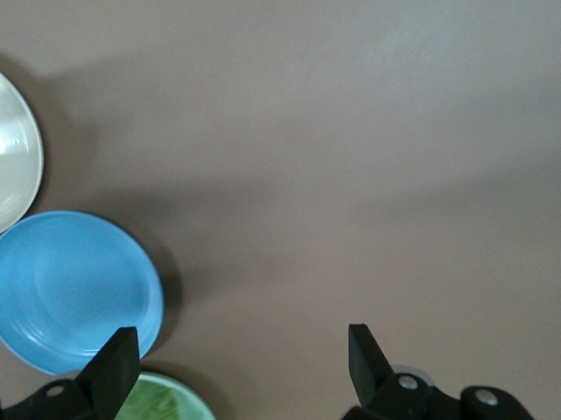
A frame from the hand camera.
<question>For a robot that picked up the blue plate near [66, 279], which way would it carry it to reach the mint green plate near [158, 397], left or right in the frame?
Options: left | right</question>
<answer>right</answer>
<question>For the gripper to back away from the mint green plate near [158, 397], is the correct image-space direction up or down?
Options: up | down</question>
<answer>up</answer>
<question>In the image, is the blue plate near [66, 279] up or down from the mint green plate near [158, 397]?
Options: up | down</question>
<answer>up</answer>
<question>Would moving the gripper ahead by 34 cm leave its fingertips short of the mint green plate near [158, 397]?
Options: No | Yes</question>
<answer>No</answer>
